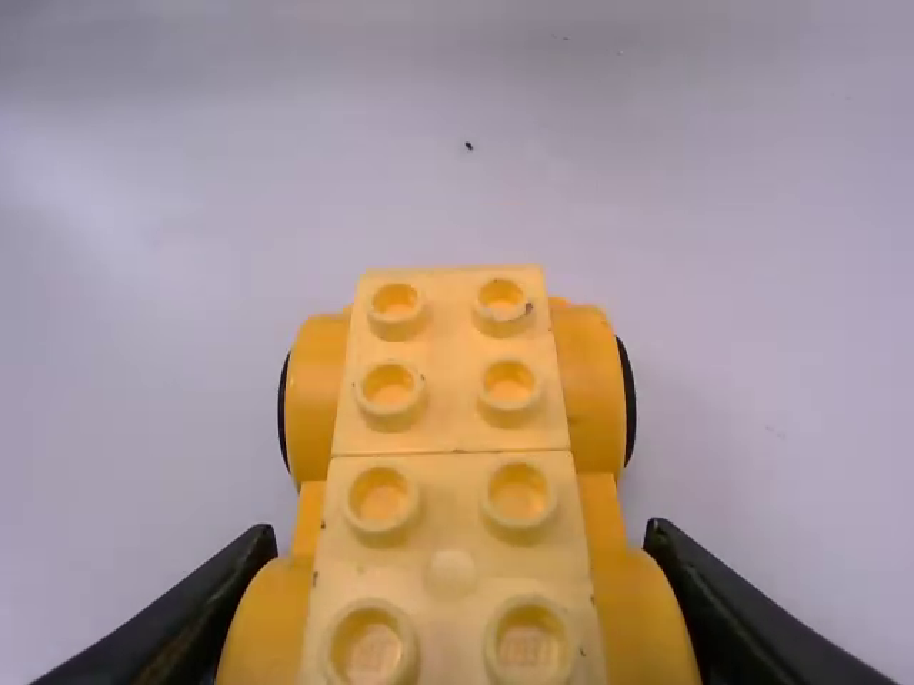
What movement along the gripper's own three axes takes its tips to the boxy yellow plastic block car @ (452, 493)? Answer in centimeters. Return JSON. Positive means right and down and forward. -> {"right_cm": -0.1, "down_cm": -2.7, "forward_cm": -1.6}
